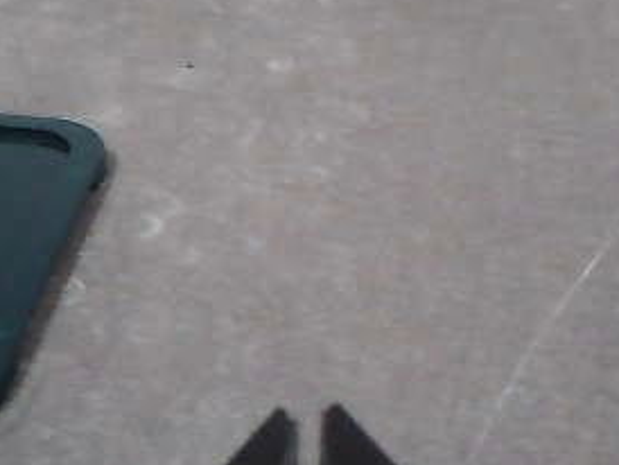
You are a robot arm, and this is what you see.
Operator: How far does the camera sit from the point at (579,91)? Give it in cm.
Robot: 46.3 cm
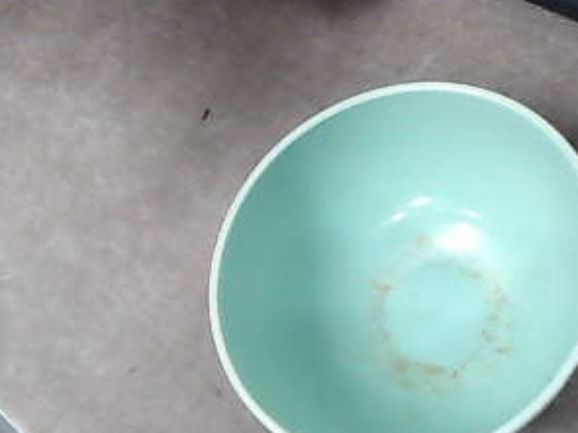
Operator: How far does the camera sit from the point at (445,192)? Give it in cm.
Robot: 30.8 cm
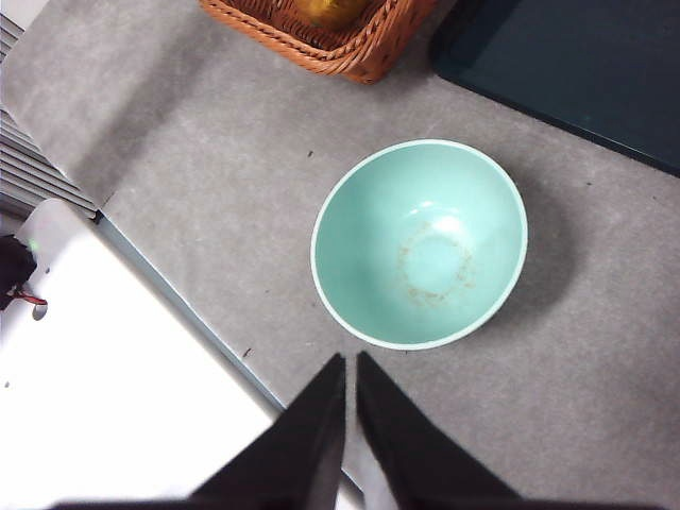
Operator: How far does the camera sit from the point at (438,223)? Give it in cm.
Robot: 31.3 cm
